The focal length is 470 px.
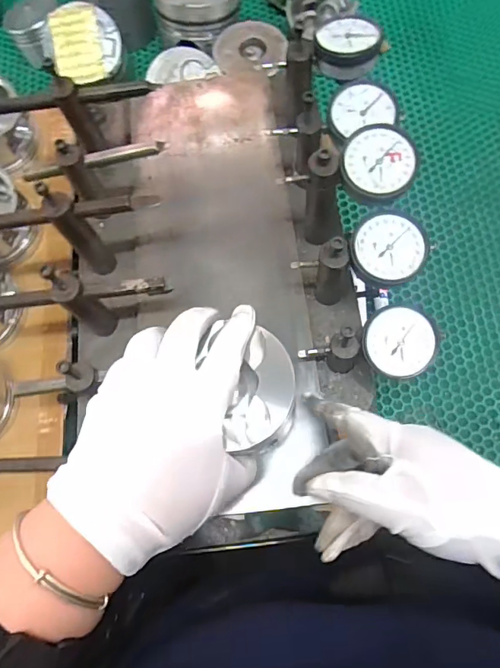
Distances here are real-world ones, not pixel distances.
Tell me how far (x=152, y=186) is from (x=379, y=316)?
25.6cm

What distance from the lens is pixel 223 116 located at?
19.03 inches

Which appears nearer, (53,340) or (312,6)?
(53,340)

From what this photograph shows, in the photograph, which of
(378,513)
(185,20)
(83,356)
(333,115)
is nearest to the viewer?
(378,513)

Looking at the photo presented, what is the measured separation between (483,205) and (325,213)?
1.008ft

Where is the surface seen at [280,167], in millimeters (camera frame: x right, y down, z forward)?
(30, -161, 455)

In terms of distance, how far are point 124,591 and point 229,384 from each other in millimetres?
135

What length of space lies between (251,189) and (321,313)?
0.139m

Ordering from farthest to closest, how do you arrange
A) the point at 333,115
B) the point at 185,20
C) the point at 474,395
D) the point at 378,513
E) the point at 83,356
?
the point at 185,20 → the point at 474,395 → the point at 83,356 → the point at 333,115 → the point at 378,513

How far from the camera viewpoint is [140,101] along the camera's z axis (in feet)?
1.613

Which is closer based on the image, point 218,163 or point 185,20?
point 218,163

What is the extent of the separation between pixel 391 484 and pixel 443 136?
0.530 m

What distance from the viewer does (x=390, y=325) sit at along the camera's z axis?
34.6 centimetres

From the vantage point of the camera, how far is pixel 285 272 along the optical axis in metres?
0.415

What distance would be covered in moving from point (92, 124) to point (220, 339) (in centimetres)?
27.3

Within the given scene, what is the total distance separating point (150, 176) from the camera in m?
0.460

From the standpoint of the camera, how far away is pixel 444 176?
23.70 inches

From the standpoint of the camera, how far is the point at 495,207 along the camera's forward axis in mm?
588

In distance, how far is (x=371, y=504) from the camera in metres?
0.262

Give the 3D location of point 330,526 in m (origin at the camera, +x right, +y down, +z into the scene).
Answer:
(0.054, 0.129, 0.314)

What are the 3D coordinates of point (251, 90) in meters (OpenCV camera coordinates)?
(0.002, -0.252, 0.486)

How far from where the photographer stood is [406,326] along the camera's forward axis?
1.132ft

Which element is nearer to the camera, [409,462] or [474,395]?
[409,462]
